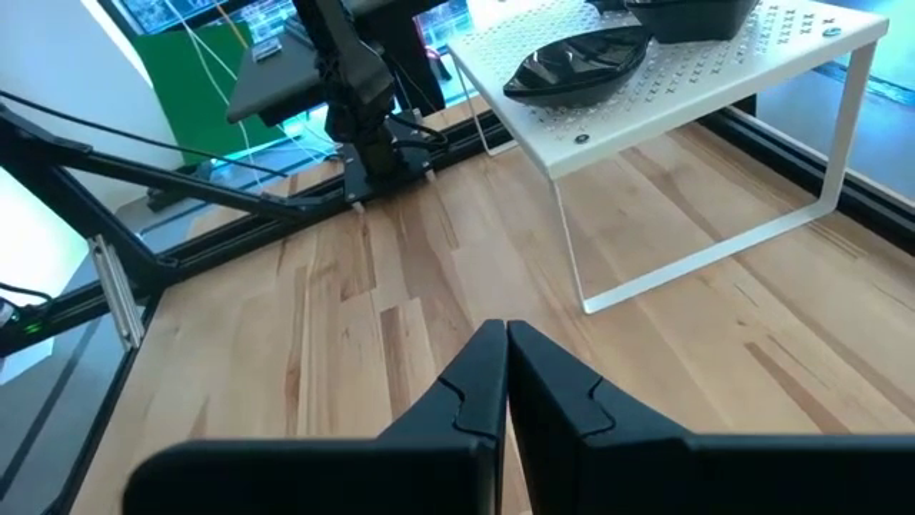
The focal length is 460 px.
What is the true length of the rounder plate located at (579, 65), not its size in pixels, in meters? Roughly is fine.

Measured end to end, the rounder plate located at (579, 65) is approximately 0.09m.

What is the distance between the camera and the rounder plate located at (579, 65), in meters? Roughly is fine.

Along the camera's viewing axis, the rounder plate located at (579, 65) is 0.31m out.

